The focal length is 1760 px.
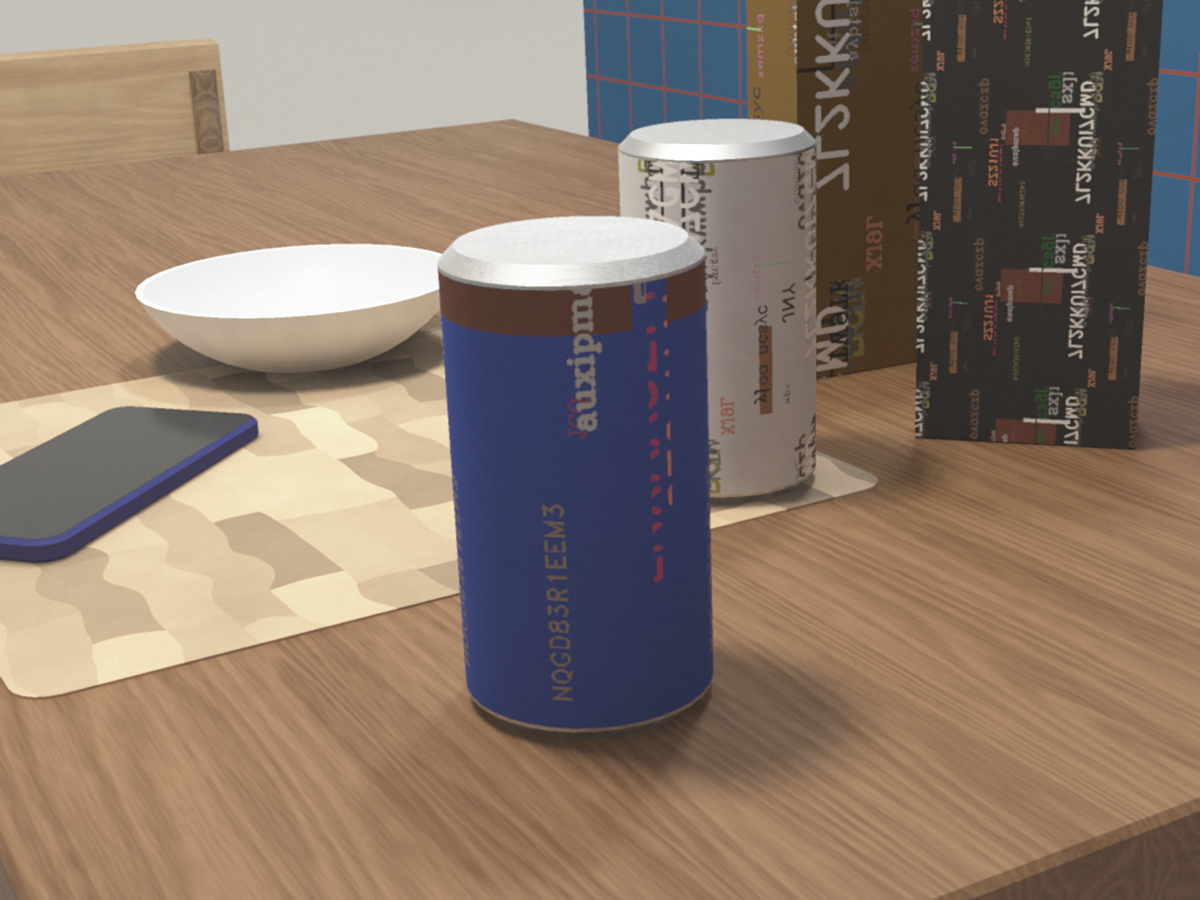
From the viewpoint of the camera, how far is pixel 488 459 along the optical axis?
0.424 metres

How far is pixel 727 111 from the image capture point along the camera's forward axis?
1.383 meters

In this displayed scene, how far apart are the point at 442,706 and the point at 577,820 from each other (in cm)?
7.1

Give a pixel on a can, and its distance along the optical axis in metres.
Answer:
(749, 284), 0.571 metres

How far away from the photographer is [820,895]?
0.373 meters

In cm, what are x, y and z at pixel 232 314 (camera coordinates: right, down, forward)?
(-17.5, -6.4, 83.6)

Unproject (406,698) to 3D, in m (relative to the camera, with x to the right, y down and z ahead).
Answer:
(-0.052, 0.066, 0.470)

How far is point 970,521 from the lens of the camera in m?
0.577

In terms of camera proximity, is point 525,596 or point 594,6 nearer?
point 525,596

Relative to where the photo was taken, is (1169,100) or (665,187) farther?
(1169,100)

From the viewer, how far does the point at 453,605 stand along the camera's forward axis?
1.731 feet

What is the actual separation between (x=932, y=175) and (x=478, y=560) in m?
0.271

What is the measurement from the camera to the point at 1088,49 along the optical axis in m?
0.598

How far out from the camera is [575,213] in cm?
111.0

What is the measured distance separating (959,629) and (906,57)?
302 millimetres

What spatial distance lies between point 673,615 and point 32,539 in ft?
0.792

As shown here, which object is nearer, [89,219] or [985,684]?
[985,684]

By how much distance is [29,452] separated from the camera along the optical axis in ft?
2.153
